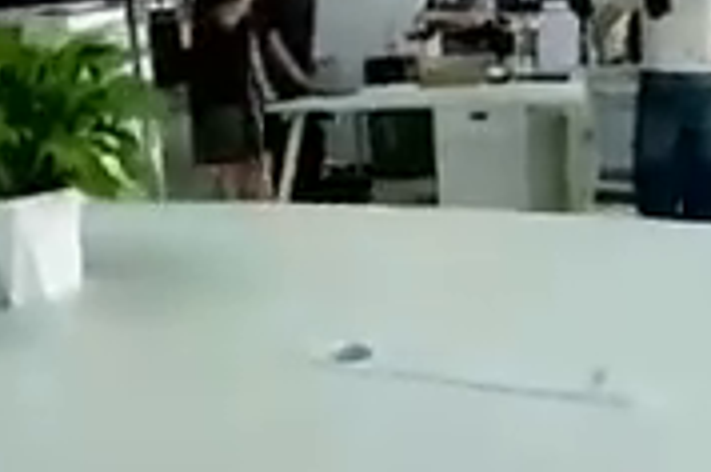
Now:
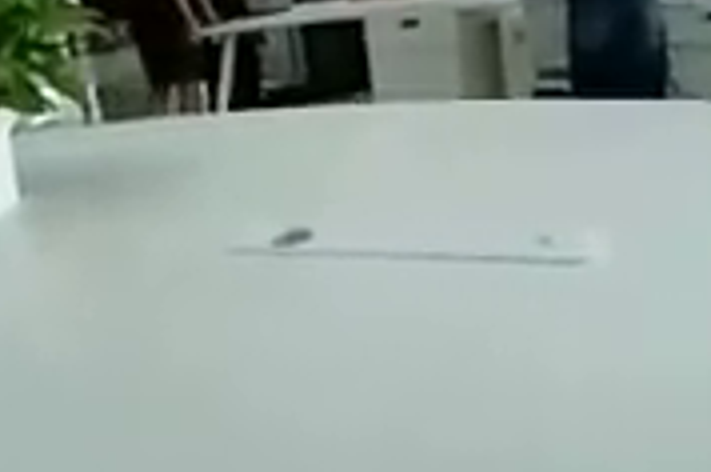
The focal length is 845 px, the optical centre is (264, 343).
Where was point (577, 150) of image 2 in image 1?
[637, 278]
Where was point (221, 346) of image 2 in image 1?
[275, 465]
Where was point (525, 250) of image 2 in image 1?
[578, 387]
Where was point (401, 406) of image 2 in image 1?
out of view
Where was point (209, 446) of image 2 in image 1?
out of view
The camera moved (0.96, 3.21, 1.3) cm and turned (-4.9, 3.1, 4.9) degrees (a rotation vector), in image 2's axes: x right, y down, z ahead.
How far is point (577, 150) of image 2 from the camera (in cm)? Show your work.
In image 1: (637, 278)
Lens distortion: too large to triangulate
Depth ≈ 87.4 cm
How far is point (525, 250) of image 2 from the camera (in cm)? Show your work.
In image 1: (578, 387)
Lens distortion: too large to triangulate
Depth ≈ 61.2 cm
